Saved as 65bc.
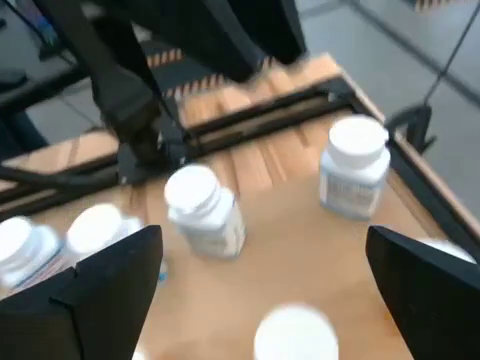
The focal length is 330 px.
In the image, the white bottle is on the right.
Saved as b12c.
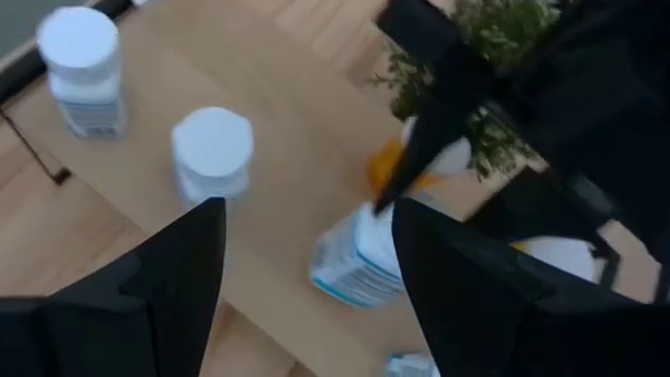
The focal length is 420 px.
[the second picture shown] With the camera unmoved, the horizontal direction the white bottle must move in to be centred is right.
